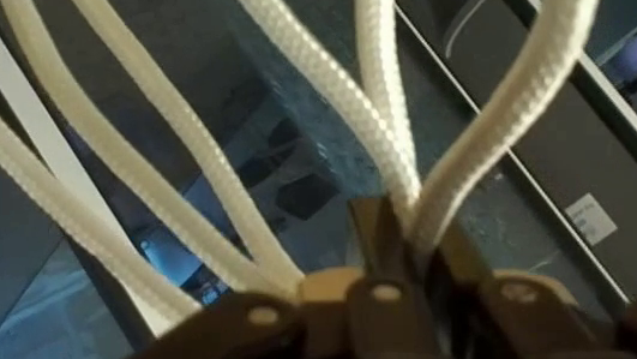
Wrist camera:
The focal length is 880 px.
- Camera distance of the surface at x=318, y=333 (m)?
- 0.128 meters
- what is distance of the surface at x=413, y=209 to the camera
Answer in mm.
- 156 millimeters
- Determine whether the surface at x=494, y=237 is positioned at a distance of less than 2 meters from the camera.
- no
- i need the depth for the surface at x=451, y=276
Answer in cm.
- 14.5 centimeters
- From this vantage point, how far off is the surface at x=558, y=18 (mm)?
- 122 millimeters
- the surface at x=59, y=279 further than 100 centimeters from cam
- yes
